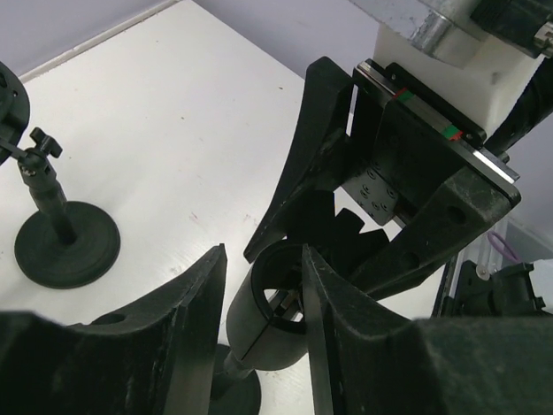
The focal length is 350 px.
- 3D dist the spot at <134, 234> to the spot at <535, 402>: 471 millimetres
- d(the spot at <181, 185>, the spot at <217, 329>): 407 millimetres
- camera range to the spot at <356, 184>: 208 millimetres
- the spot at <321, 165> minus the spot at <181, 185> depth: -326 millimetres
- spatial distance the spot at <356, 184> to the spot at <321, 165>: 37 millimetres
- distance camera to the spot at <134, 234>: 451 millimetres
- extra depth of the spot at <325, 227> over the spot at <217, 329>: 61 millimetres
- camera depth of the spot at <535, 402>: 29 millimetres
